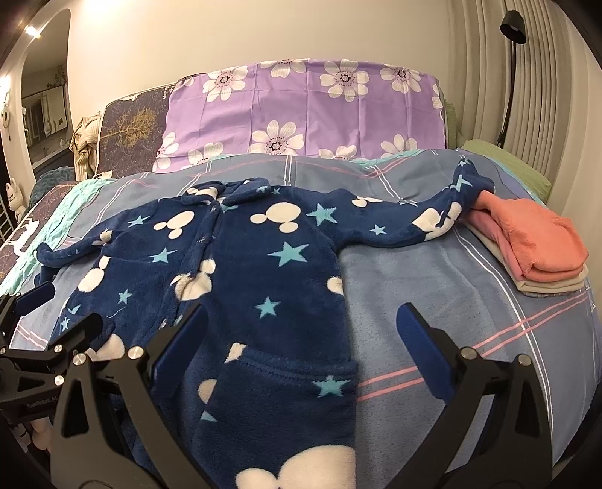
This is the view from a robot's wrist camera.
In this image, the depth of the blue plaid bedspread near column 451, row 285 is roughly 9.7 in.
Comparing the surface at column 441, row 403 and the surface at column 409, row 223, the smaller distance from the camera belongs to the surface at column 441, row 403.
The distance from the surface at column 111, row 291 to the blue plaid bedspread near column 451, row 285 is 18.3 in.
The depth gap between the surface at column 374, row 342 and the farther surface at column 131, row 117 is 27.0 in.
